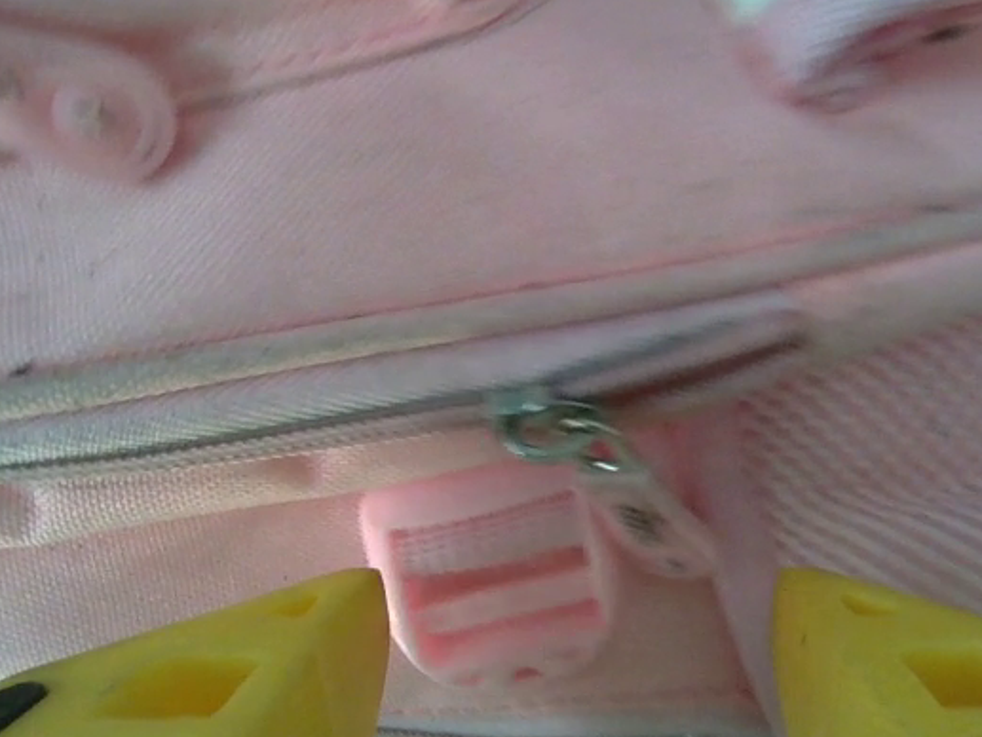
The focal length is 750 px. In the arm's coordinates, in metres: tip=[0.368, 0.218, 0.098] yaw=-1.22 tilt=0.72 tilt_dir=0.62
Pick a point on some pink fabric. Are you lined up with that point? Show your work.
Pink fabric: at (538, 206)
Where the gripper would land if it went straight down: (594, 594)
Offset right in the image ~ -0.008 m
Offset up in the image ~ 0.055 m
Image right, in the arm's axes = (cos(yaw), sin(yaw)) = (cos(-1.22), sin(-1.22)) = (0.344, -0.939)
Image up, in the arm's axes = (-sin(yaw), cos(yaw)) = (0.939, 0.344)
Move = offset right * image right + offset up * image up = -0.008 * (0.344, -0.939) + 0.055 * (0.939, 0.344) = (0.049, 0.026) m
Goal = tip + move = (0.368, 0.218) + (0.049, 0.026) = (0.417, 0.244) m
Distance to move = sqrt(0.049**2 + 0.026**2) = 0.055 m
Lined up (within 0.02 m)? 0.055 >= 0.02, so no
